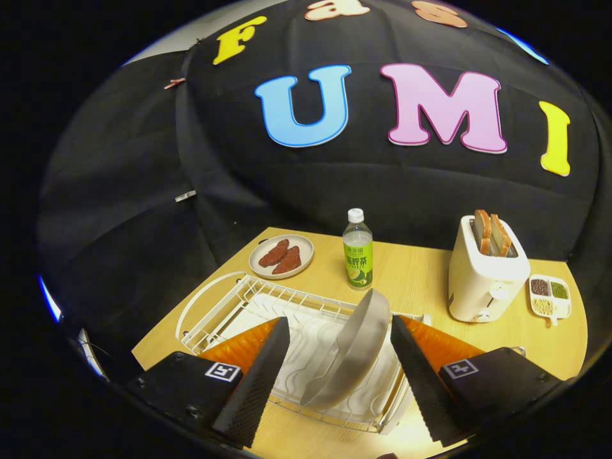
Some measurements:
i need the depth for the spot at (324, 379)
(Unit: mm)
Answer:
It's 249 millimeters away.
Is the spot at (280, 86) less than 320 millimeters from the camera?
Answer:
no
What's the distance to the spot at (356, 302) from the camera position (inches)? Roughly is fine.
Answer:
16 inches.
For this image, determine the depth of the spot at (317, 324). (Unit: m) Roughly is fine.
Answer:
Somewhere near 0.36 meters.
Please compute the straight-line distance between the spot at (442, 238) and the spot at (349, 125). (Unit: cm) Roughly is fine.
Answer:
They're about 48 centimeters apart.
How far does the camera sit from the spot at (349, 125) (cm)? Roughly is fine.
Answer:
Around 50 centimeters.
